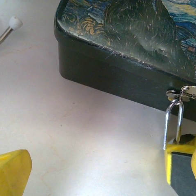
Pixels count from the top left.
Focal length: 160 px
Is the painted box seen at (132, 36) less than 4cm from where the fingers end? No
